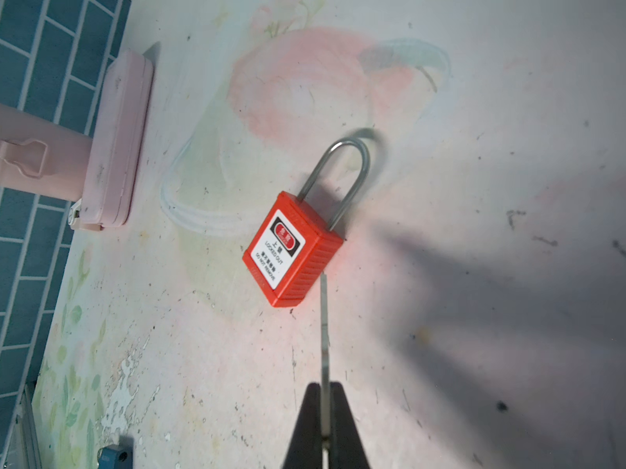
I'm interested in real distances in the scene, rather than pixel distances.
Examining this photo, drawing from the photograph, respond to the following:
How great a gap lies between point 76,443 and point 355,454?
0.442 m

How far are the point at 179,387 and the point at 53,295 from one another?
1.665ft

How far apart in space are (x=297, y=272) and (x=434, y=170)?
7.7cm

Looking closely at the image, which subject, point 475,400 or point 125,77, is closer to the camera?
point 475,400

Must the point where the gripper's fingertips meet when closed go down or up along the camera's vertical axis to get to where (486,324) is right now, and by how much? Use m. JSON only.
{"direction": "up", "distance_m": 0.023}

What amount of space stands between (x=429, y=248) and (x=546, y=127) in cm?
5.7

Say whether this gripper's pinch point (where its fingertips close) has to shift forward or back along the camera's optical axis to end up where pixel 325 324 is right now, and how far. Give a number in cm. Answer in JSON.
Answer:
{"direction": "forward", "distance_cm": 3.9}

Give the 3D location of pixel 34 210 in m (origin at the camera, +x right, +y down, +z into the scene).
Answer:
(-0.488, -0.039, 0.483)

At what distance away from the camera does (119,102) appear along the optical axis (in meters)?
0.321

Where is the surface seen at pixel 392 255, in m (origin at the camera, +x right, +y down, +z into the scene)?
(0.037, 0.010, 0.121)

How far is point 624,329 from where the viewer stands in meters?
0.074

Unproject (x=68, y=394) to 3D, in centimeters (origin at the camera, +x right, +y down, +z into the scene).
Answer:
(-33.9, 20.8, 36.9)

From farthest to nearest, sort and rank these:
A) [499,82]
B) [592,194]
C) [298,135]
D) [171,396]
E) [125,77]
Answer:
[125,77] → [171,396] → [298,135] → [499,82] → [592,194]

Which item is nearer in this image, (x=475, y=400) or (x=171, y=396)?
(x=475, y=400)

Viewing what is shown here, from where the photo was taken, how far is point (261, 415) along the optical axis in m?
0.153

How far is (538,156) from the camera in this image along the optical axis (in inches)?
3.73

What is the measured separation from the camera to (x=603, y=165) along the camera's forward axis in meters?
0.084

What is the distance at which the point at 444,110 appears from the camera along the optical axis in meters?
0.118

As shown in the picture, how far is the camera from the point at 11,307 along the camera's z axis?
48.5cm

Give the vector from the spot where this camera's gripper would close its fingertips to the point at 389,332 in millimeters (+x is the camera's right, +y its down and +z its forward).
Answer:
(32, -13, 24)

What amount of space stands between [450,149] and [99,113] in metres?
0.435

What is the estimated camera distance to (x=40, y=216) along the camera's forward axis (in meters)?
0.490

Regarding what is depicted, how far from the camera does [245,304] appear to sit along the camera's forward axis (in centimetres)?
17.7

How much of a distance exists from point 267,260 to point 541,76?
0.137 metres

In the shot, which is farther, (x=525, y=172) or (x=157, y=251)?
(x=157, y=251)

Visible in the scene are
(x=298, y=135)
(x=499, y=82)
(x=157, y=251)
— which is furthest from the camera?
(x=157, y=251)

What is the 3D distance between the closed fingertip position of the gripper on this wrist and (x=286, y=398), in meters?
0.063
